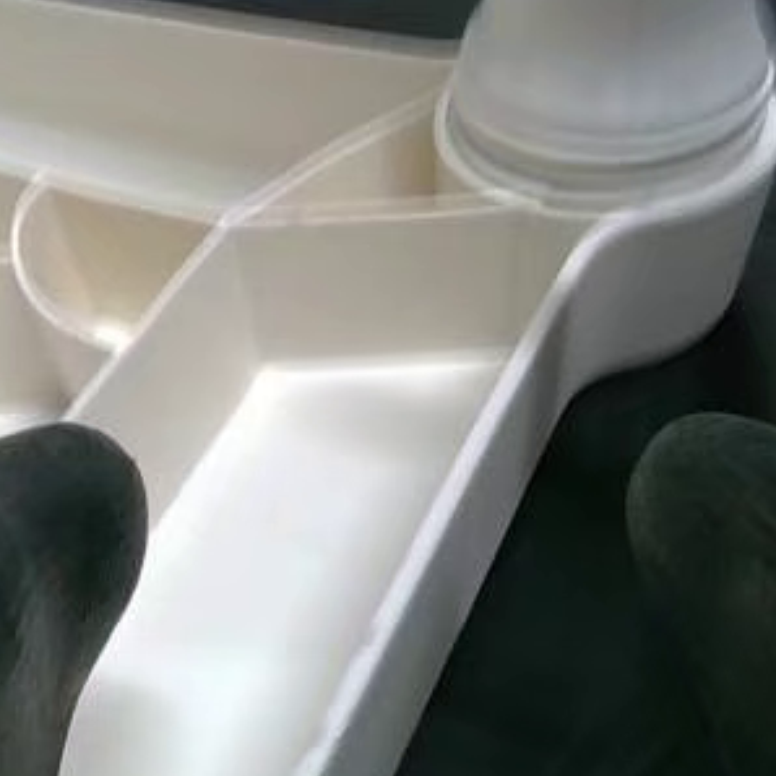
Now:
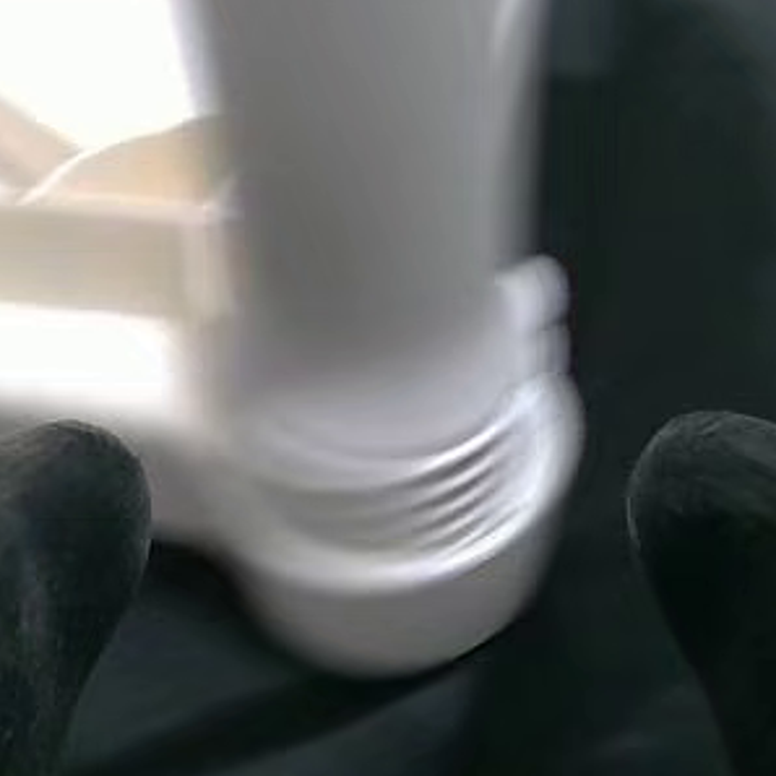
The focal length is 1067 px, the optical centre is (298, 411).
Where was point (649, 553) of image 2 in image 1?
on the gripper
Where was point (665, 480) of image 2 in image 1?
on the gripper
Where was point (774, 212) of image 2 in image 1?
out of view
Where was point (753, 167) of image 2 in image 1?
out of view
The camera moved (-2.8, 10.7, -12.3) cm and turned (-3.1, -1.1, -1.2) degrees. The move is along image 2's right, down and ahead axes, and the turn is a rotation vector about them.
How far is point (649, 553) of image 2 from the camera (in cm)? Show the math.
Match in image 1: it moves with the camera, so can't triangulate
Depth ≈ 9.6 cm
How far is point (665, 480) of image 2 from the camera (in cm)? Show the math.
Match in image 1: it moves with the camera, so can't triangulate
Depth ≈ 9.3 cm
